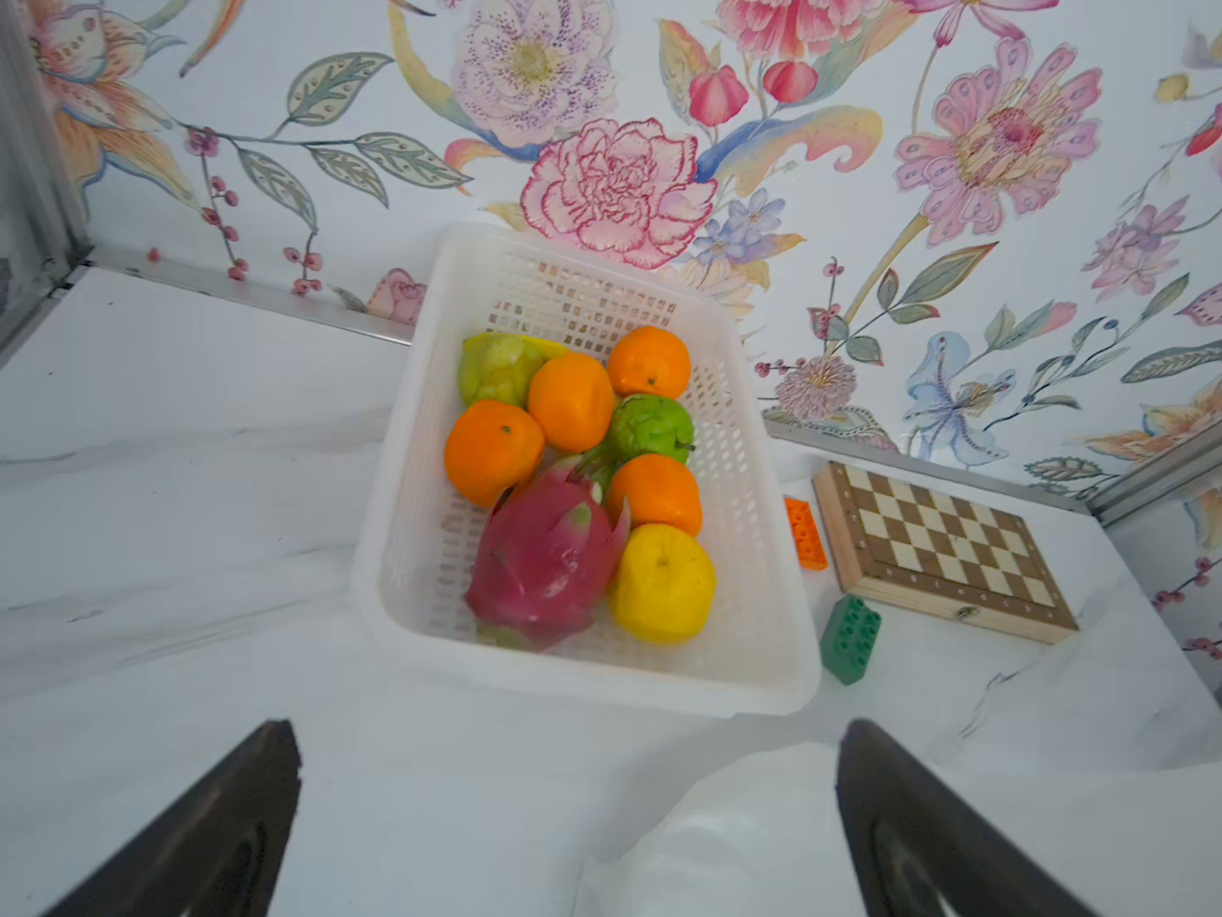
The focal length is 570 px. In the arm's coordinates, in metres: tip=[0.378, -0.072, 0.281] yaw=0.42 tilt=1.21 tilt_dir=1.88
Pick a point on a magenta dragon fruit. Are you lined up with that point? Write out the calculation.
Magenta dragon fruit: at (551, 543)
Where the gripper would land, going straight down: (405, 906)
Gap right in the picture ≈ 0.049 m
Gap up in the picture ≈ 0.153 m
Picture right, in the arm's axes = (cos(yaw), sin(yaw)) = (cos(0.42), sin(0.42)) = (0.913, 0.408)
Picture up, in the arm's axes = (-sin(yaw), cos(yaw)) = (-0.408, 0.913)
Move = gap right · picture right + gap up · picture up = 0.049 · (0.913, 0.408) + 0.153 · (-0.408, 0.913) = (-0.018, 0.160) m
Goal = tip + move = (0.378, -0.072) + (-0.018, 0.160) = (0.360, 0.088) m
Length of the move = √((-0.018)² + 0.160²) = 0.161 m
Lined up (within 0.02 m)? 0.161 ≥ 0.02, so no
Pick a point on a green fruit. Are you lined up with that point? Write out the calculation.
Green fruit: at (653, 427)
Where the gripper would land, going straight down: (405, 906)
Gap right in the picture ≈ 0.136 m
Gap up in the picture ≈ 0.279 m
Picture right, in the arm's axes = (cos(yaw), sin(yaw)) = (cos(0.42), sin(0.42)) = (0.913, 0.408)
Picture up, in the arm's axes = (-sin(yaw), cos(yaw)) = (-0.408, 0.913)
Move = gap right · picture right + gap up · picture up = 0.136 · (0.913, 0.408) + 0.279 · (-0.408, 0.913) = (0.010, 0.310) m
Goal = tip + move = (0.378, -0.072) + (0.010, 0.310) = (0.388, 0.238) m
Length of the move = √(0.010² + 0.310²) = 0.310 m
Lined up (within 0.02 m)? 0.310 ≥ 0.02, so no
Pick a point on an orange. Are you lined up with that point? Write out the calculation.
Orange: at (495, 441)
Where the gripper would land, going straight down: (405, 906)
Gap right in the picture ≈ 0.014 m
Gap up in the picture ≈ 0.249 m
Picture right, in the arm's axes = (cos(yaw), sin(yaw)) = (cos(0.42), sin(0.42)) = (0.913, 0.408)
Picture up, in the arm's axes = (-sin(yaw), cos(yaw)) = (-0.408, 0.913)
Move = gap right · picture right + gap up · picture up = 0.014 · (0.913, 0.408) + 0.249 · (-0.408, 0.913) = (-0.089, 0.233) m
Goal = tip + move = (0.378, -0.072) + (-0.089, 0.233) = (0.289, 0.161) m
Length of the move = √((-0.089)² + 0.233²) = 0.249 m
Lined up (within 0.02 m)? 0.249 ≥ 0.02, so no
